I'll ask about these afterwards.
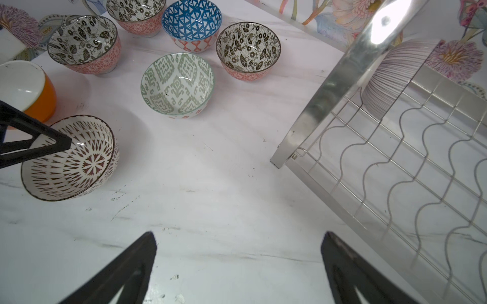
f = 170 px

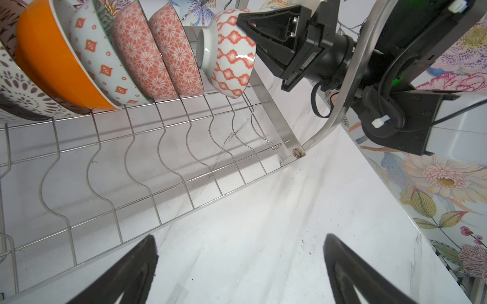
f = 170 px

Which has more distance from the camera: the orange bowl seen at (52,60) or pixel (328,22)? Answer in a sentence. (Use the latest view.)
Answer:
Of pixel (328,22) and the orange bowl seen at (52,60), the camera is farther from pixel (328,22).
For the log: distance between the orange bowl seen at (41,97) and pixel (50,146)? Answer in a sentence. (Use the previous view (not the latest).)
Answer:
The 3D distance between the orange bowl seen at (41,97) and pixel (50,146) comes to 0.126 metres.
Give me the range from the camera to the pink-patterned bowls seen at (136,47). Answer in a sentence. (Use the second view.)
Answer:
Looking through the camera, the pink-patterned bowls seen at (136,47) is about 0.173 metres away.
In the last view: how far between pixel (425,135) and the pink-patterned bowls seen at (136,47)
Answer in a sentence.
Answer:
The real-world distance between pixel (425,135) and the pink-patterned bowls seen at (136,47) is approximately 0.299 metres.
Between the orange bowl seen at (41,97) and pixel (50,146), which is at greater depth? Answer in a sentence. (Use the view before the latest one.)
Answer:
As for the orange bowl seen at (41,97) and pixel (50,146), the farther away is the orange bowl seen at (41,97).
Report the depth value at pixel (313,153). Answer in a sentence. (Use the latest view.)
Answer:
The distance from the camera to pixel (313,153) is 0.367 metres.
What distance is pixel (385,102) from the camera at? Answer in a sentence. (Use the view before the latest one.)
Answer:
The range from the camera to pixel (385,102) is 0.232 metres.
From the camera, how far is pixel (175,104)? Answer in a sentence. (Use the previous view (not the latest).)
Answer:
Pixel (175,104) has a depth from the camera of 0.315 metres.
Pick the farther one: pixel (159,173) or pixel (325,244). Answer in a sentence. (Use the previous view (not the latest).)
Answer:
Comparing how far pixel (159,173) and pixel (325,244) are from the camera, the farther is pixel (159,173).
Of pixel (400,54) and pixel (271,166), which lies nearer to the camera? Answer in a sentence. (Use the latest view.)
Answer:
Of pixel (400,54) and pixel (271,166), the lower depth value goes to pixel (400,54).
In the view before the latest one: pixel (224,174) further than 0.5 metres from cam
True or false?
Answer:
false
